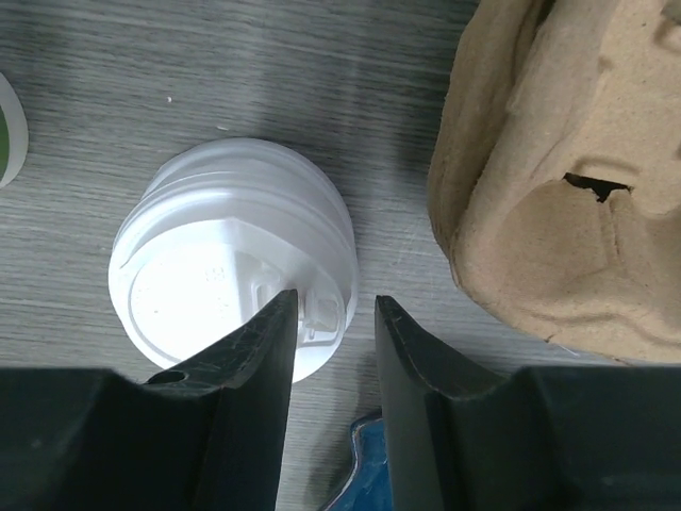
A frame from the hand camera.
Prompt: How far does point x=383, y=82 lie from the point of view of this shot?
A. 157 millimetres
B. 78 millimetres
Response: A.

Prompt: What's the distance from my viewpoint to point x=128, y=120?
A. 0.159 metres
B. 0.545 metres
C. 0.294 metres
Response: A.

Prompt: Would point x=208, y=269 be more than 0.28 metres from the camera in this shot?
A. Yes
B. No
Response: B.

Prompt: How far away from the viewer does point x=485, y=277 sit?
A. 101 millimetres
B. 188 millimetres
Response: A.

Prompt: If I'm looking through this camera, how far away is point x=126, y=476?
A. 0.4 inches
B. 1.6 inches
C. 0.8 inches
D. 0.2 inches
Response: B.

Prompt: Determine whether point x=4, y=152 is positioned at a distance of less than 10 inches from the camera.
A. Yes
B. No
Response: A.

